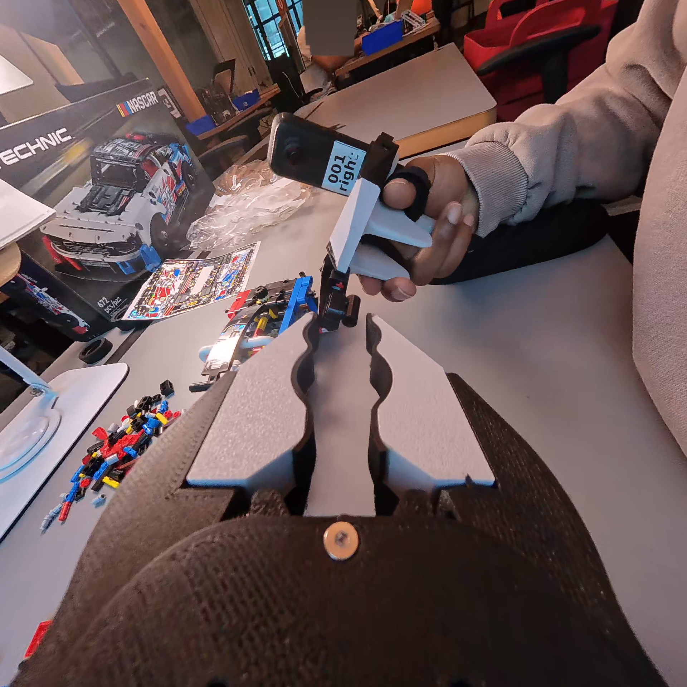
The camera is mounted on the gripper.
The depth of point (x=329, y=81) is 2.22 m.
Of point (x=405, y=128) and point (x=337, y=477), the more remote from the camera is point (x=405, y=128).
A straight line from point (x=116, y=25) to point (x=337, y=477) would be 5.90 m long.
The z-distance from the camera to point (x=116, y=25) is 3.54 m.
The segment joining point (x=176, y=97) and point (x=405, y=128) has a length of 4.15 m.
